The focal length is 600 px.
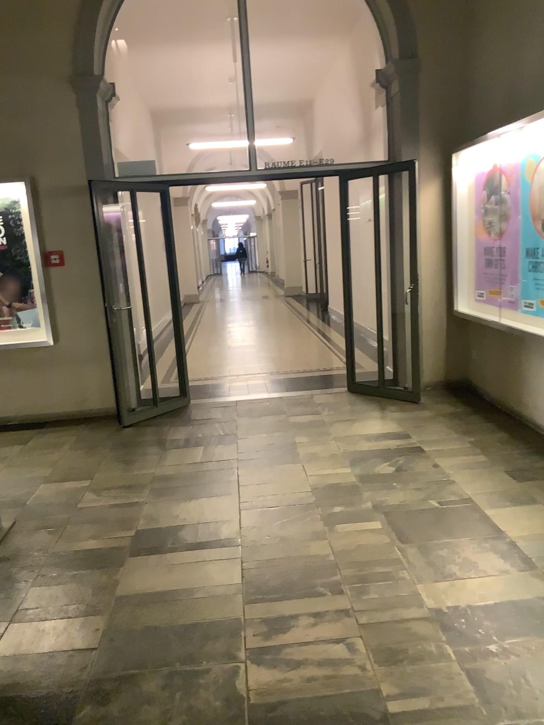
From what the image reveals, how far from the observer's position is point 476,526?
10.3ft

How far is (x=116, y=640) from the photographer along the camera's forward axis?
2418 mm

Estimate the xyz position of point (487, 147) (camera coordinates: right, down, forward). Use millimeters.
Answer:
(1641, -1572, 4566)

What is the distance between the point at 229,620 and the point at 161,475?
1745mm

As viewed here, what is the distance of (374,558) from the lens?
114 inches

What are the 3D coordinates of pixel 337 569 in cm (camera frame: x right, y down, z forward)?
(31, 101, 282)

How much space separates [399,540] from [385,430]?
5.90ft

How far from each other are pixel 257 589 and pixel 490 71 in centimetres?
409

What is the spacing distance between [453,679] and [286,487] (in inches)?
72.3

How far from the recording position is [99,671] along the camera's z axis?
7.35ft

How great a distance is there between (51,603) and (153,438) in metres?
2.25

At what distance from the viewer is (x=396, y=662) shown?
2.18m

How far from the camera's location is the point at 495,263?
189 inches

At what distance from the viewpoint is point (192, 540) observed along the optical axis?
3184 mm

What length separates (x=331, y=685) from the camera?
2.10 m

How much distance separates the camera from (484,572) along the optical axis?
2711 millimetres

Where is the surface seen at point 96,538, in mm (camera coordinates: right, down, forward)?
(-949, 999, 3277)

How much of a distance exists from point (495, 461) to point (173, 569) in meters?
2.25
